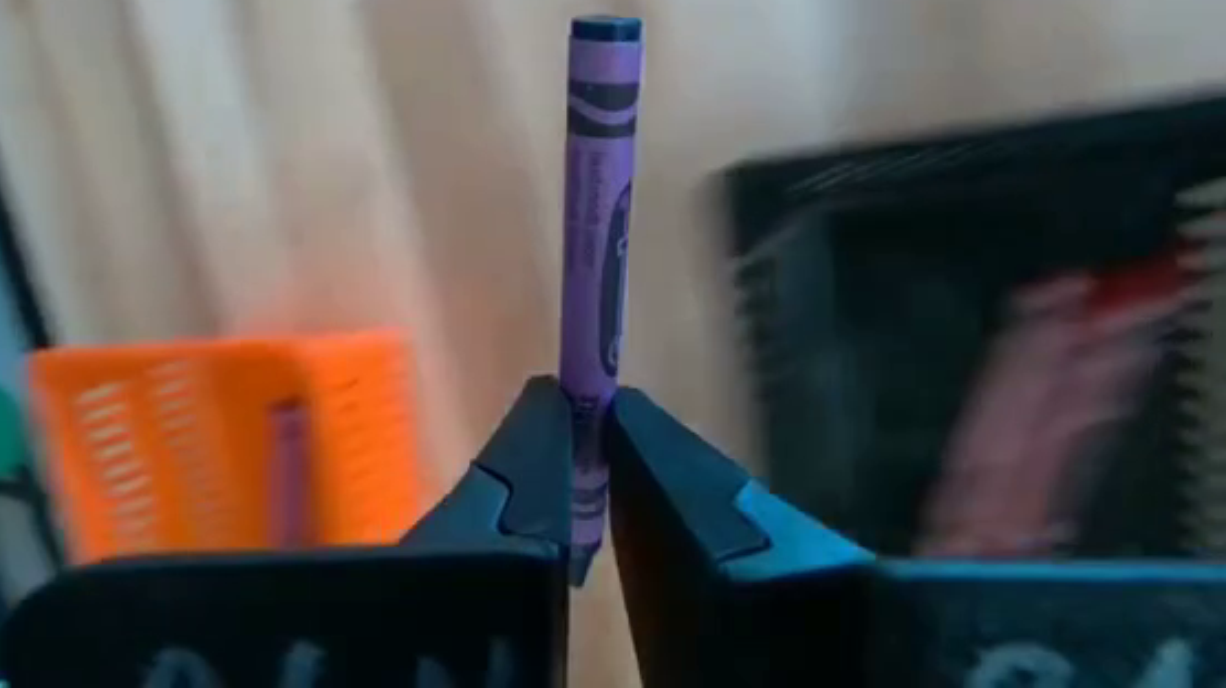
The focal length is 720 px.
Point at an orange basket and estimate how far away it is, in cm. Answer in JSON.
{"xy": [173, 420], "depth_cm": 26.0}
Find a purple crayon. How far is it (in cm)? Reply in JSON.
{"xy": [607, 51], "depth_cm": 7.9}
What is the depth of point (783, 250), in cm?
15.1
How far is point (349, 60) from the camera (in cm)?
22.7
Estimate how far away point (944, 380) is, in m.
0.177
